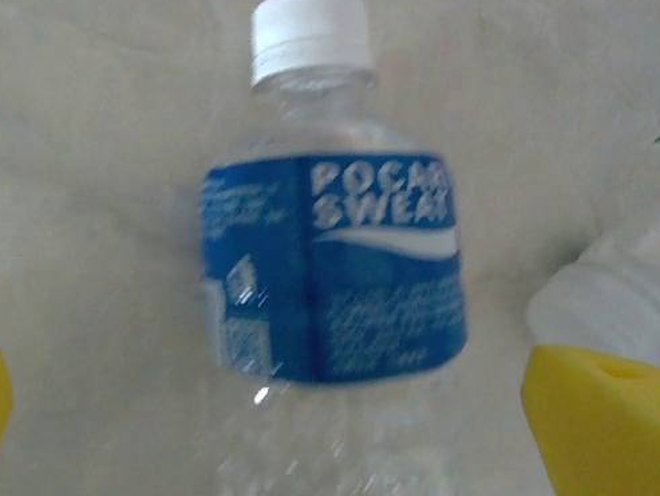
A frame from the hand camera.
Are you pointing at the blue-labelled bottle at (x=330, y=270) closely enough that the miss is under 2.9 cm? Yes or no?
Yes.
How far does the hand need to go straight ahead to be even with the blue-labelled bottle at (x=330, y=270) (centimetres)? Leave out the unit.
1.6
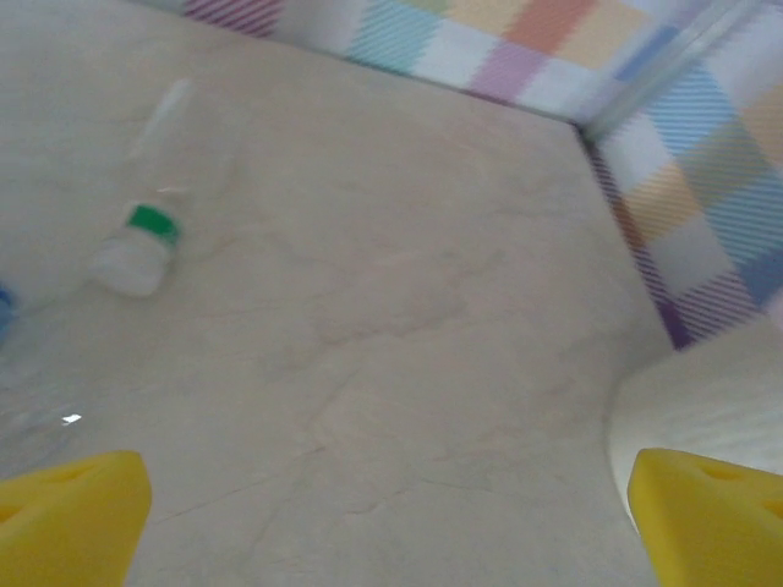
How far does the hand need to go straight ahead to be even with the bottle at (x=151, y=223) (centimetres)? Leave out the unit.
22.5
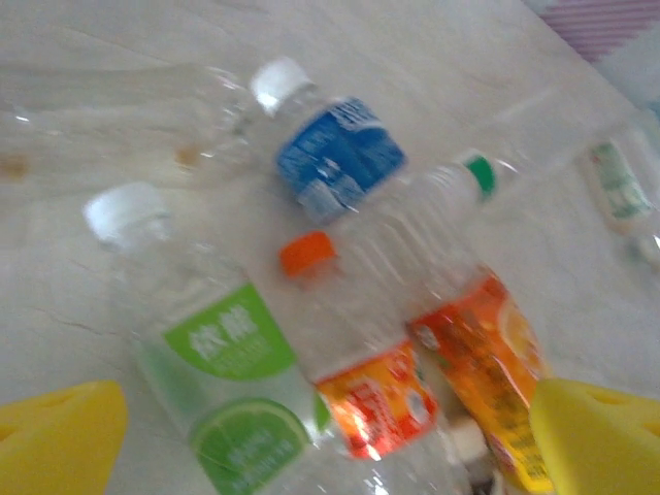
How far does the hand need to go straight ahead to be even with the green-label bottle at (x=232, y=372) (centimetres)? Leave out the unit.
5.5
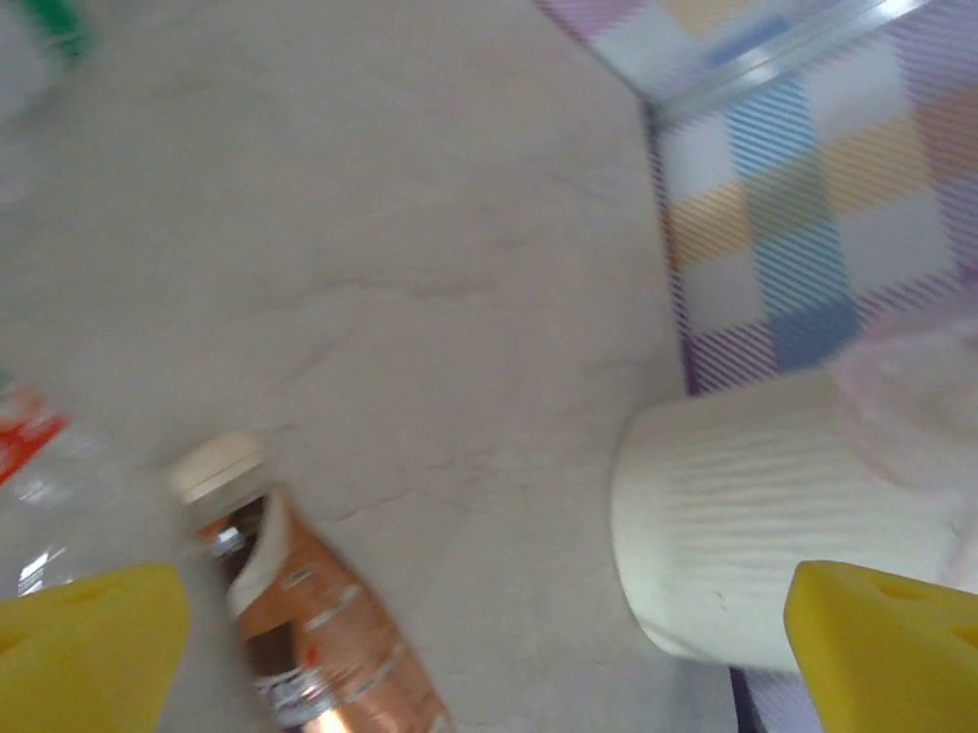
How far does the hand need to go straight ahead to be even with the bin at (x=764, y=519) (centimetres)? Leave out the unit.
24.3
